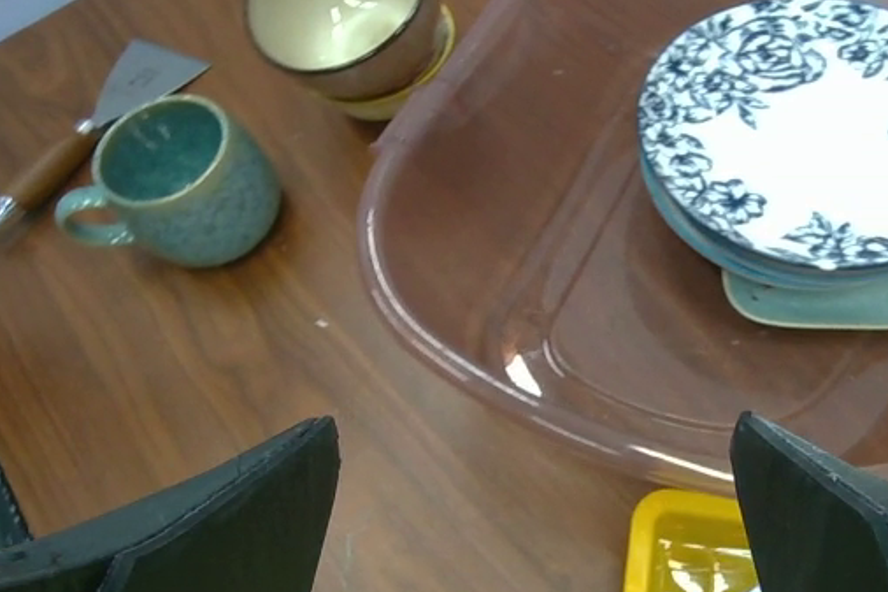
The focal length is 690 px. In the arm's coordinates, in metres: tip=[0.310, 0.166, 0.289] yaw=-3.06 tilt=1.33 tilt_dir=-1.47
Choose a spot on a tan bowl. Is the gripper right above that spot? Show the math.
Tan bowl: at (343, 4)
Where the gripper would land: (579, 586)
Gap right in the picture: about -0.151 m
Gap up in the picture: about 0.377 m
Picture right, in the arm's axes = (cos(yaw), sin(yaw)) = (cos(-3.06), sin(-3.06)) = (-0.997, -0.082)
Picture up, in the arm's axes = (-sin(yaw), cos(yaw)) = (0.082, -0.997)
Move = gap right * picture right + gap up * picture up = -0.151 * (-0.997, -0.082) + 0.377 * (0.082, -0.997) = (0.181, -0.363) m
New position = tip + move = (0.310, 0.166) + (0.181, -0.363) = (0.491, -0.197) m
Length of the move = sqrt(0.181^2 + (-0.363)^2) = 0.406 m
Lined up (within 0.02 m)? 0.406 >= 0.02, so no
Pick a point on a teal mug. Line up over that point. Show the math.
Teal mug: at (211, 178)
Where the gripper would land: (579, 586)
Gap right in the picture: about -0.225 m
Gap up in the picture: about 0.240 m
Picture right, in the arm's axes = (cos(yaw), sin(yaw)) = (cos(-3.06), sin(-3.06)) = (-0.997, -0.082)
Picture up, in the arm's axes = (-sin(yaw), cos(yaw)) = (0.082, -0.997)
Move = gap right * picture right + gap up * picture up = -0.225 * (-0.997, -0.082) + 0.240 * (0.082, -0.997) = (0.244, -0.221) m
New position = tip + move = (0.310, 0.166) + (0.244, -0.221) = (0.554, -0.055) m
Length of the move = sqrt(0.244^2 + (-0.221)^2) = 0.329 m
Lined up to begin with (within 0.02 m)? 0.329 >= 0.02, so no
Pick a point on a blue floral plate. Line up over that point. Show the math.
Blue floral plate: at (823, 130)
Where the gripper would land: (579, 586)
Gap right in the picture: about 0.163 m
Gap up in the picture: about 0.258 m
Picture right, in the arm's axes = (cos(yaw), sin(yaw)) = (cos(-3.06), sin(-3.06)) = (-0.997, -0.082)
Picture up, in the arm's axes = (-sin(yaw), cos(yaw)) = (0.082, -0.997)
Move = gap right * picture right + gap up * picture up = 0.163 * (-0.997, -0.082) + 0.258 * (0.082, -0.997) = (-0.141, -0.271) m
New position = tip + move = (0.310, 0.166) + (-0.141, -0.271) = (0.169, -0.105) m
Length of the move = sqrt((-0.141)^2 + (-0.271)^2) = 0.305 m
Lined up to begin with (within 0.02 m)? 0.305 >= 0.02, so no
